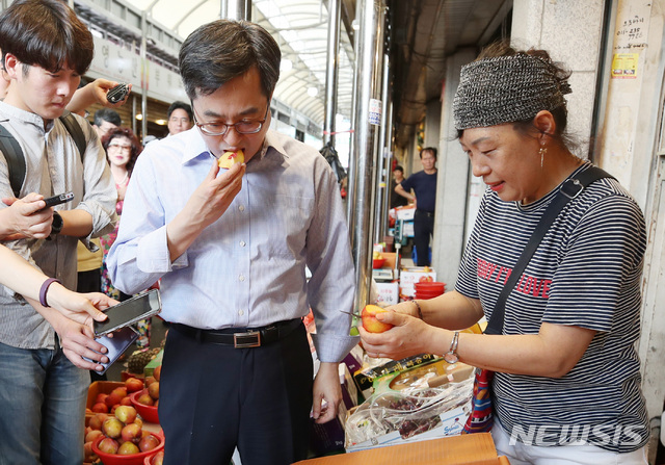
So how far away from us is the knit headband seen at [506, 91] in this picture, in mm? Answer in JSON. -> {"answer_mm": 1109}
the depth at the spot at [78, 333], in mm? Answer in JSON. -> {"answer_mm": 1208}
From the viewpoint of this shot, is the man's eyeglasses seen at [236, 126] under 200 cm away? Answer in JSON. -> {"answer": true}
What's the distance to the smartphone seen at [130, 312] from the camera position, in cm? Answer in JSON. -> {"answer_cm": 114}
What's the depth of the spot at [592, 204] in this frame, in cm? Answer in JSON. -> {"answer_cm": 110}
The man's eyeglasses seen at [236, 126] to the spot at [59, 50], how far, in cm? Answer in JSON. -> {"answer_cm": 40}
